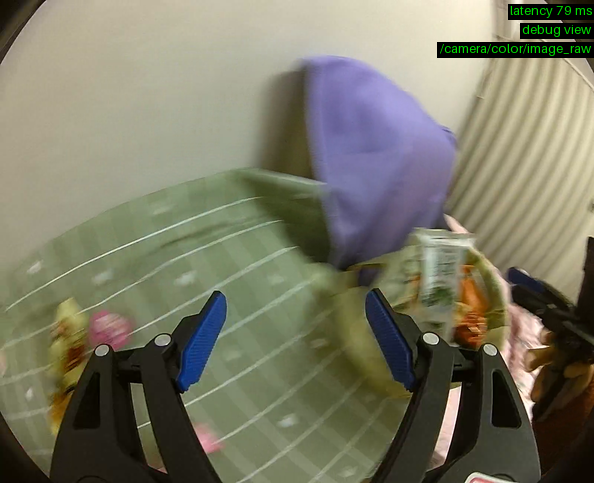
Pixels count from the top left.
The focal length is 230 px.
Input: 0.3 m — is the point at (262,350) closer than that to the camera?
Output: yes
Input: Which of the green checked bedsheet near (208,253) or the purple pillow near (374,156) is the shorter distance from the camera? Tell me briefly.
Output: The green checked bedsheet.
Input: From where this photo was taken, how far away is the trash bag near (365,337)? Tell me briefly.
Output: That's 0.229 m.
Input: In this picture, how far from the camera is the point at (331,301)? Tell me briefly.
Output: Approximately 0.288 m.
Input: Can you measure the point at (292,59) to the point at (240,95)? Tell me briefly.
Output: Just about 0.085 m.
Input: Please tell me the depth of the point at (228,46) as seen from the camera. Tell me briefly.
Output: 0.166 m or so.
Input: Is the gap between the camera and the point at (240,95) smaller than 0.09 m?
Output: no
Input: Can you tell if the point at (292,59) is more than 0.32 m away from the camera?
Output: no
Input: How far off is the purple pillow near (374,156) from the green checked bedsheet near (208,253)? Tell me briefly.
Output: Roughly 0.253 m in a straight line.
